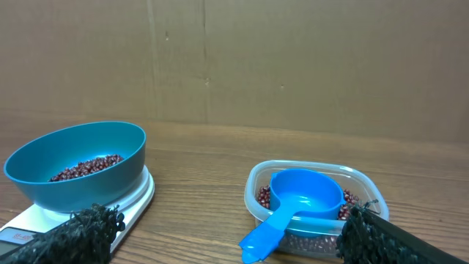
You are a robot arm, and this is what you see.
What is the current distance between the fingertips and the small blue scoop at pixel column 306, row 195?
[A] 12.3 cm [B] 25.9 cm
[B] 25.9 cm
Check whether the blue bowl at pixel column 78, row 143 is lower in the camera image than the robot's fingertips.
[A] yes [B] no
[B] no
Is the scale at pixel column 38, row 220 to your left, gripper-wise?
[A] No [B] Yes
[B] Yes
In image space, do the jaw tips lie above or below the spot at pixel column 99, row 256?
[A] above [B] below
[A] above
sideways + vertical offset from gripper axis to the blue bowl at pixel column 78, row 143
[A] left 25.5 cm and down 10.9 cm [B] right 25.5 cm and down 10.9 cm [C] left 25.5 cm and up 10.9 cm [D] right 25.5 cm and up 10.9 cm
[A] left 25.5 cm and down 10.9 cm
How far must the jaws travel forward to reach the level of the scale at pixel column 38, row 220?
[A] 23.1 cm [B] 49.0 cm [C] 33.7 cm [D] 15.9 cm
[D] 15.9 cm
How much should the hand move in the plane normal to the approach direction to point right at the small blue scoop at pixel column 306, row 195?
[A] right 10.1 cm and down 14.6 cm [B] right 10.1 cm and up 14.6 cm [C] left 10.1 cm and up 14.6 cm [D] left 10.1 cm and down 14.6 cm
[A] right 10.1 cm and down 14.6 cm
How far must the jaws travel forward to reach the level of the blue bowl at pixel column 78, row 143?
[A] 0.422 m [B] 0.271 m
[B] 0.271 m
